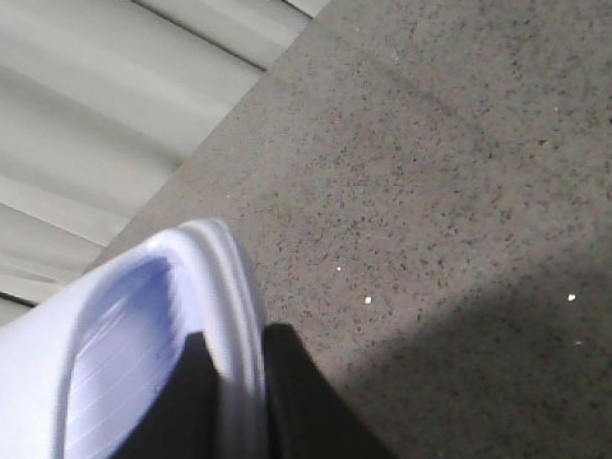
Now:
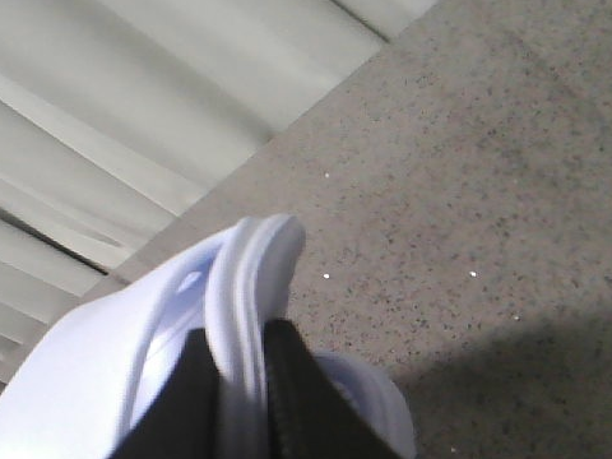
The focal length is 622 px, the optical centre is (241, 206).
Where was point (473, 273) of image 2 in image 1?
[340, 267]
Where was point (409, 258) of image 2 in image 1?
[296, 261]
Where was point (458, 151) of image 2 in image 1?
[323, 167]
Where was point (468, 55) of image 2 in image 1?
[324, 83]
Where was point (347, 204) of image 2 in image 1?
[246, 220]
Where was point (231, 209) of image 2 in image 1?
[153, 235]
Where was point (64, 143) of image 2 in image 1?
out of view
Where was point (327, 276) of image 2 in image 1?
hidden
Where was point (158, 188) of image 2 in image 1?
[83, 224]
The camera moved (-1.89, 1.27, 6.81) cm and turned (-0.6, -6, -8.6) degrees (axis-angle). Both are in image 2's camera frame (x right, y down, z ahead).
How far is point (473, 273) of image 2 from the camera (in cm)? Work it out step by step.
Match in image 1: (340, 267)
Lens distortion: small
Corrected for the turn = (340, 267) rotated by (0.6, 6, 8.6) degrees = (398, 281)
Parallax in x = 398 - 473 = -75 px
Pixels from centre = 398 - 241 = 157 px
Depth = (focal length * move right - pixels from centre * move ahead) / parallax = (622 * (-1.89) - 157 * 6.81) / (-75) = (-1175.58 - 1069.17) / (-75) = -2244.75 / (-75) = 29.9 cm
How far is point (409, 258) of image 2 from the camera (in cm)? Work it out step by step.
Match in image 1: (296, 261)
Lens distortion: small
Corrected for the turn = (296, 261) rotated by (0.6, 6, 8.6) degrees = (354, 268)
Parallax in x = 354 - 409 = -55 px
Pixels from centre = 354 - 241 = 113 px
Depth = (focal length * move right - pixels from centre * move ahead) / parallax = (622 * (-1.89) - 113 * 6.81) / (-55) = (-1175.58 - 769.53) / (-55) = -1945.11 / (-55) = 35.4 cm
